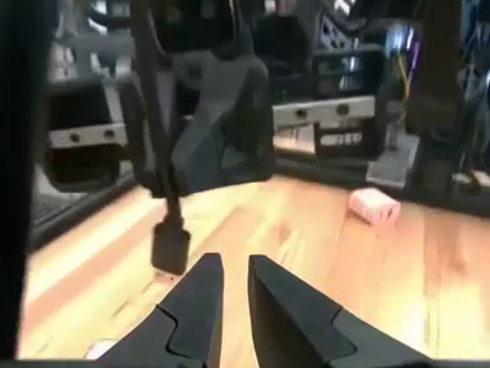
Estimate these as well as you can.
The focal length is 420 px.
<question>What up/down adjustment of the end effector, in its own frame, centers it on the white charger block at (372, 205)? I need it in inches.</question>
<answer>4.6 down</answer>
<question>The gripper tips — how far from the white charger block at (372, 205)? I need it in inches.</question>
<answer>16.9</answer>
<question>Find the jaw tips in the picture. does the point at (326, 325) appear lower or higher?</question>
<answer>lower</answer>
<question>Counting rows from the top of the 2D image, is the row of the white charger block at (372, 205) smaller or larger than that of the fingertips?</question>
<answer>smaller</answer>
